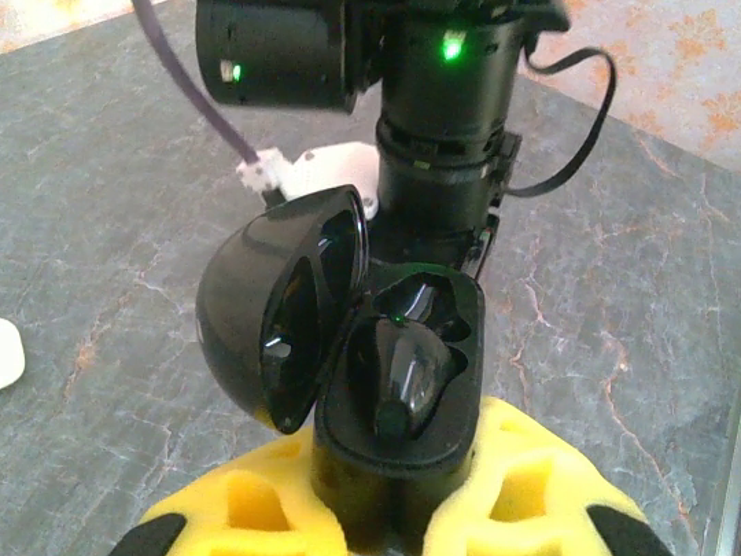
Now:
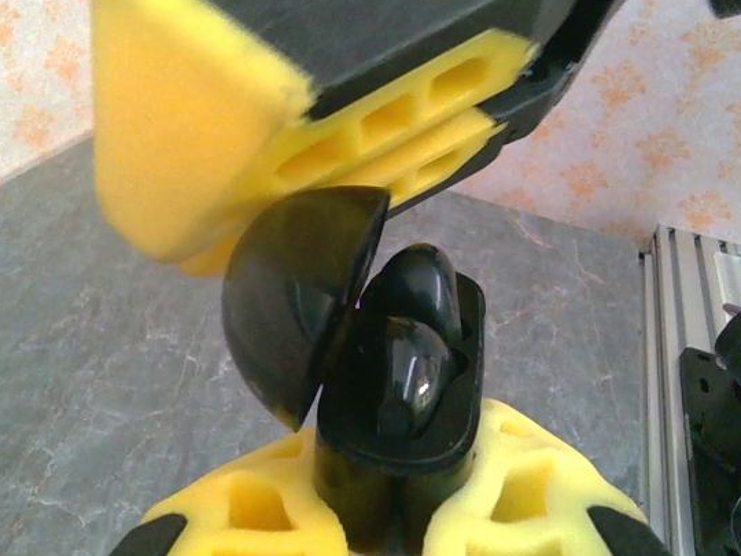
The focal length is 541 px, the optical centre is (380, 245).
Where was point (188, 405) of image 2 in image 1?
hidden
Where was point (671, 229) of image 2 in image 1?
out of view
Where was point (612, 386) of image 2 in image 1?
[719, 318]
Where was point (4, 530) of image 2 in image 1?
[113, 299]
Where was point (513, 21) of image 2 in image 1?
moved
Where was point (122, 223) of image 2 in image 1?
moved
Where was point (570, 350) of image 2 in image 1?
[678, 275]
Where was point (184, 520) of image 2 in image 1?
on the gripper
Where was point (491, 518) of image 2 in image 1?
on the gripper
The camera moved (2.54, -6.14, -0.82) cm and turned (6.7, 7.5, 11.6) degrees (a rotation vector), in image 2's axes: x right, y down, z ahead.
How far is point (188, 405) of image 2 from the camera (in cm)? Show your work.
Same point in image 1: hidden, so can't triangulate
Depth ≈ 41.1 cm
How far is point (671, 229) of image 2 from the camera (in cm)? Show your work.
Same point in image 1: out of view, so can't triangulate
Depth ≈ 66.1 cm
